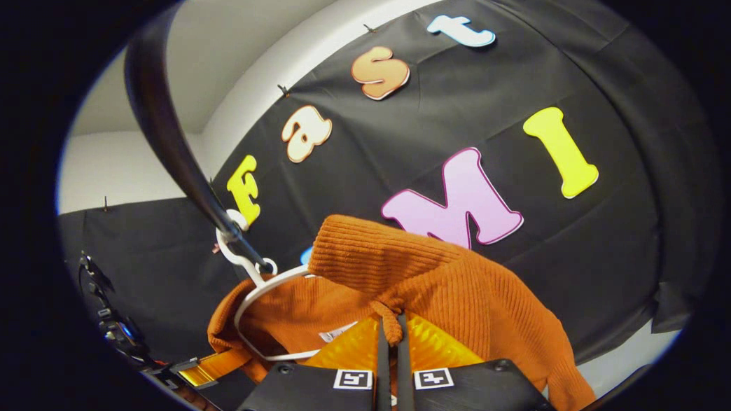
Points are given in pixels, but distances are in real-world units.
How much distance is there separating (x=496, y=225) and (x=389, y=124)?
494 mm

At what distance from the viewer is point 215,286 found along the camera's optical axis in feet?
3.212

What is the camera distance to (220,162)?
4.371 ft

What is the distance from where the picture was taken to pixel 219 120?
1544 millimetres

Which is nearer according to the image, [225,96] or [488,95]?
[488,95]

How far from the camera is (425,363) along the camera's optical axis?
7.4 cm

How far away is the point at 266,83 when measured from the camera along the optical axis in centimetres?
127.5

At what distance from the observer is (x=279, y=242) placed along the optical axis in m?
0.925

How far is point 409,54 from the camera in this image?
0.659 meters

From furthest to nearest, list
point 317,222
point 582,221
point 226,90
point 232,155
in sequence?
point 226,90
point 232,155
point 317,222
point 582,221

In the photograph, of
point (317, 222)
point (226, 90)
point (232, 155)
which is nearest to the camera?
point (317, 222)

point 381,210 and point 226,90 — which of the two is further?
point 226,90

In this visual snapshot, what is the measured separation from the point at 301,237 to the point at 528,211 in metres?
0.811

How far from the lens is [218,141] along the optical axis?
1.495 m

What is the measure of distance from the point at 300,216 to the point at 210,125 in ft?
5.609

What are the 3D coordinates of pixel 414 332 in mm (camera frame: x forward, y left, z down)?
(103, -25, 80)

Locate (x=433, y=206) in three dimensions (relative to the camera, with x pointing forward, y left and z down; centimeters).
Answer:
(64.0, -20.1, 0.5)

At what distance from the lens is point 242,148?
105.2 centimetres

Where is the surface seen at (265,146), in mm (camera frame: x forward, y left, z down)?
(966, 483, -314)

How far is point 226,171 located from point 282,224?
587mm

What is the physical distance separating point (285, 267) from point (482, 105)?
1036 millimetres

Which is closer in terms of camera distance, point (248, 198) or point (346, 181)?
point (346, 181)

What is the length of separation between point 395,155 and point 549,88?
0.609 meters
